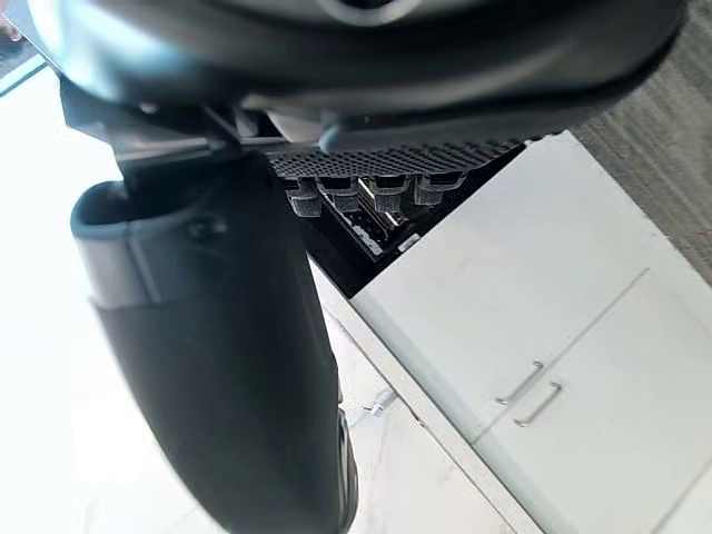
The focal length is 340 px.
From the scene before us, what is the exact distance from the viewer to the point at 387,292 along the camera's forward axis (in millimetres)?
786

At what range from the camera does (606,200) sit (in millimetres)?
870

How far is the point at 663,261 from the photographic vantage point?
2.800 feet

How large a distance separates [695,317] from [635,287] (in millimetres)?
174

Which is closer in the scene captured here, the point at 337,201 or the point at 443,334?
the point at 337,201

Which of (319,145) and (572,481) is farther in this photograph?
(572,481)

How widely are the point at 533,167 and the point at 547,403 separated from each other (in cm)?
57.8

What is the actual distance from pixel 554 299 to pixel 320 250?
0.57 meters

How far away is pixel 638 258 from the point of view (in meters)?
0.85

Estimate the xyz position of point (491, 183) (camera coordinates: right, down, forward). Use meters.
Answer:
(0.329, -0.222, 0.855)

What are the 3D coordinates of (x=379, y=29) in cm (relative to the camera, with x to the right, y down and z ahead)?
(0.2, -2.9, 4.1)

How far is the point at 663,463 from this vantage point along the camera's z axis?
760mm

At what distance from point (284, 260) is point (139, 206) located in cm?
2.3

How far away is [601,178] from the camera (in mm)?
880

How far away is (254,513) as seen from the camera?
0.06 metres

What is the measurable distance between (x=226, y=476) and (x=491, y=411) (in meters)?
0.81

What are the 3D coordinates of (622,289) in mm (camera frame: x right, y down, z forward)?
(646, 48, 832)

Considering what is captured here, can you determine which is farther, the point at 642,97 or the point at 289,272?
the point at 642,97

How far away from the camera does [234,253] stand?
51mm

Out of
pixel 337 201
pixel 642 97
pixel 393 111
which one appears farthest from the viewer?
pixel 642 97

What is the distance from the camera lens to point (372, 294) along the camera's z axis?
78.2 cm

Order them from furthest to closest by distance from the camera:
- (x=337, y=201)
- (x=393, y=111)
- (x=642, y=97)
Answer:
(x=642, y=97) → (x=337, y=201) → (x=393, y=111)

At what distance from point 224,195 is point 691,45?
2.911ft
